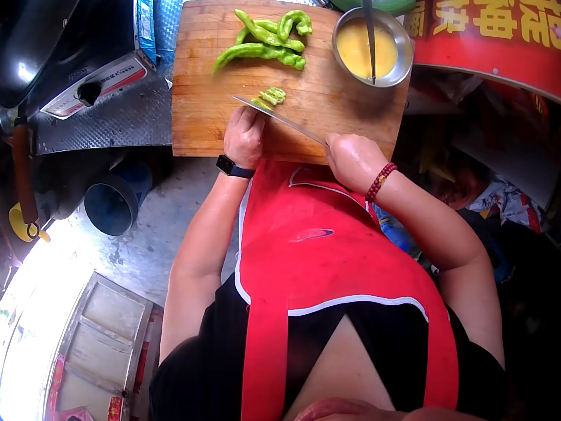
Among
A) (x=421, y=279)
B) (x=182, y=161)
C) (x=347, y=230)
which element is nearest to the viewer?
(x=421, y=279)

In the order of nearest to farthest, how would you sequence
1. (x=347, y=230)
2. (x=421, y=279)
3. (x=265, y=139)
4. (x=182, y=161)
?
(x=421, y=279) < (x=347, y=230) < (x=265, y=139) < (x=182, y=161)

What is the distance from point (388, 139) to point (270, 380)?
0.493m

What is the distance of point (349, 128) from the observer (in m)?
0.431

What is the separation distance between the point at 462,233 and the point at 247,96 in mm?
424

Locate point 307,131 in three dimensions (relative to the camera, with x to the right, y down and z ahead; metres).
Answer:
(0.053, -0.156, 0.428)

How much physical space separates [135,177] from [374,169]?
3.860 ft

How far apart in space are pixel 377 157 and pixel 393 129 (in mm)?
199

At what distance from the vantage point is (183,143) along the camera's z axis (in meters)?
0.419

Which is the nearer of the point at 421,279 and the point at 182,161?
the point at 421,279

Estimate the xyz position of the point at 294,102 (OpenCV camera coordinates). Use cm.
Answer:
(2.5, -20.5, 39.6)

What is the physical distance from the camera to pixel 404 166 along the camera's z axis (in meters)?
1.476

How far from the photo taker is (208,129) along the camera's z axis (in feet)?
1.337

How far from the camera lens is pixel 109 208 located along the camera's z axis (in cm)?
96.1

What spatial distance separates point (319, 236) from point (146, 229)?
144.1 centimetres

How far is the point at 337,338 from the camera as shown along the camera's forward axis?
6.93 inches

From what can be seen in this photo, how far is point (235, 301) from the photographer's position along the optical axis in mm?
213

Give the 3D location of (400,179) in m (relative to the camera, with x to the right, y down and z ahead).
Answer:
(0.165, -0.043, 0.282)

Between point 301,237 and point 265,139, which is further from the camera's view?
point 265,139

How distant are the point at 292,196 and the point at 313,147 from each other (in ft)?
0.364

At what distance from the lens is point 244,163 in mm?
378

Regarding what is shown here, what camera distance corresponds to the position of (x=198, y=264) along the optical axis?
1.082ft
